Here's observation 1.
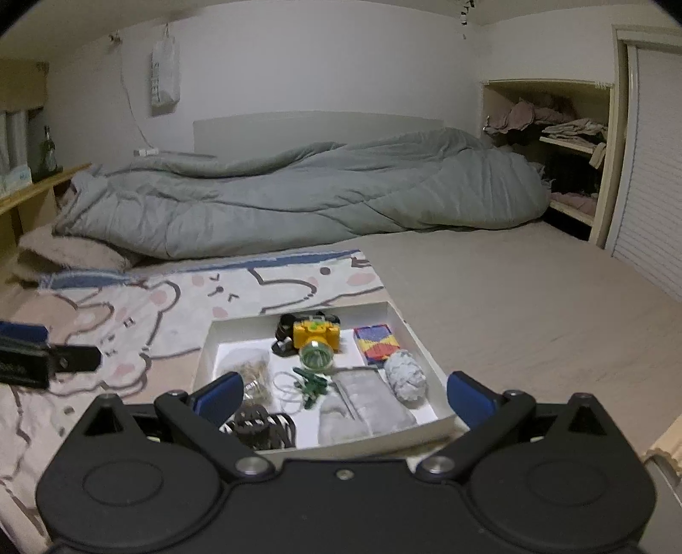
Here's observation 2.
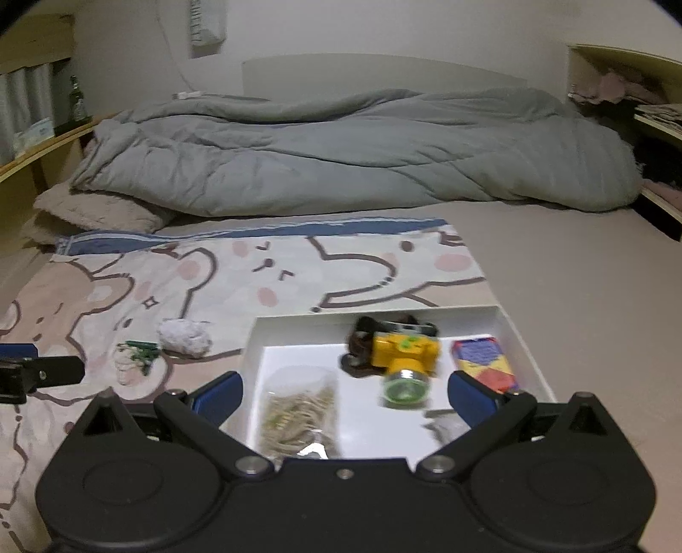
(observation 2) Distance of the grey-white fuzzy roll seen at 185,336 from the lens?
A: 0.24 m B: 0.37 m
B
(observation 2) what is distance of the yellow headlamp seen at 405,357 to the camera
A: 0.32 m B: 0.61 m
A
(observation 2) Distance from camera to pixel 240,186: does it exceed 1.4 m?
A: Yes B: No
B
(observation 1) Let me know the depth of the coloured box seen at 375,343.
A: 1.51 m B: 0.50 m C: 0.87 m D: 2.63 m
B
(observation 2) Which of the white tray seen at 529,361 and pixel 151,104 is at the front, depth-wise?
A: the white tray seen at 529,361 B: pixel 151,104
A
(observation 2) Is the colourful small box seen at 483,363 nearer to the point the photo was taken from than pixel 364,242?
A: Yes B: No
A
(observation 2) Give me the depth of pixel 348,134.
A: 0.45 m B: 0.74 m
B
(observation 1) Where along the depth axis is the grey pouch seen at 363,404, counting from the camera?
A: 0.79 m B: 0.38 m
B
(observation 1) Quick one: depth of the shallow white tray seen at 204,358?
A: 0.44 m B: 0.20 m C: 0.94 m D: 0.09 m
A
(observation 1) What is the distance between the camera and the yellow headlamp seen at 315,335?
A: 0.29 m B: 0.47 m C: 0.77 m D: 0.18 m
B
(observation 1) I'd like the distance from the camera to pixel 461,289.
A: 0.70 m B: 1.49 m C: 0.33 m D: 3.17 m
A
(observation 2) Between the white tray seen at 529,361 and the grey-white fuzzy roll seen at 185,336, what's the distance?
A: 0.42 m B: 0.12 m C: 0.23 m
A
